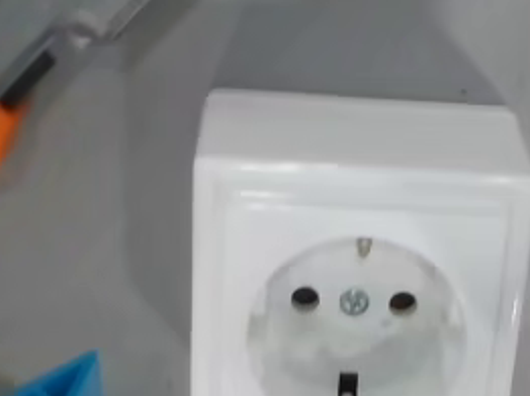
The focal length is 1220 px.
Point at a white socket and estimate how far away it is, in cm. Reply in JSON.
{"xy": [363, 227], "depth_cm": 21.4}
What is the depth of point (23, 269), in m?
0.267
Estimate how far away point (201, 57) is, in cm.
24.8
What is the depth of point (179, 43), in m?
0.246
